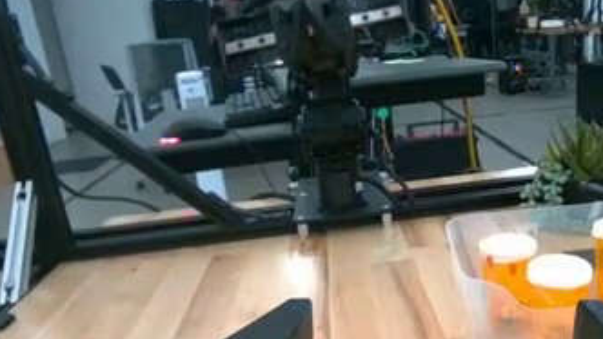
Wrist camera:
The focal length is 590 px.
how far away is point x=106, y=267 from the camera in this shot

The range from the camera to point x=106, y=267 is 74.6 centimeters.

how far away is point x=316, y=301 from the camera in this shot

The range from the camera to point x=316, y=301 is 56.0 centimeters.

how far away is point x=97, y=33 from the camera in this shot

The range from the camera to point x=97, y=33 is 499.9 centimeters.

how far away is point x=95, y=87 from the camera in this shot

The range from the camera to point x=95, y=87 is 509.4 centimeters.

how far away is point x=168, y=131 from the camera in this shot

The range from the camera to point x=168, y=131 is 119.8 centimeters.

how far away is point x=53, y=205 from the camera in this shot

The range from the camera to point x=53, y=205 is 76.3 centimeters.

